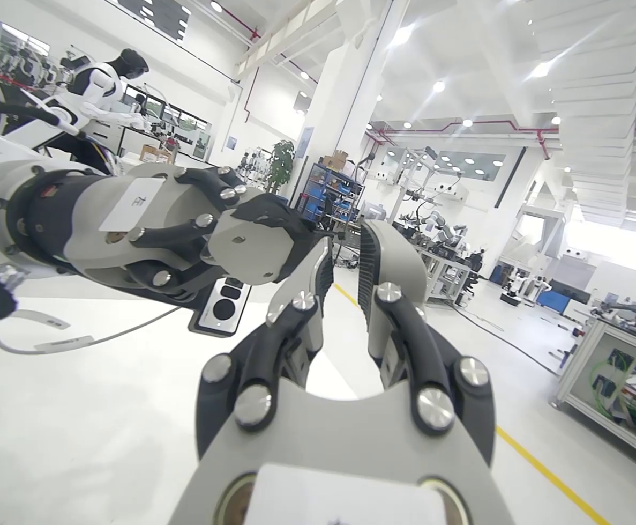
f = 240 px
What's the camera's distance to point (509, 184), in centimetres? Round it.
569 cm
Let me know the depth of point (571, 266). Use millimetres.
5327 mm
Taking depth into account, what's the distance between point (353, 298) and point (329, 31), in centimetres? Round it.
561 cm
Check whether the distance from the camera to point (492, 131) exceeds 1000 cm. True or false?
False
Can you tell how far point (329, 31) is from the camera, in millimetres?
4595 mm
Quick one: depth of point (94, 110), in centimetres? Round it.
202 cm
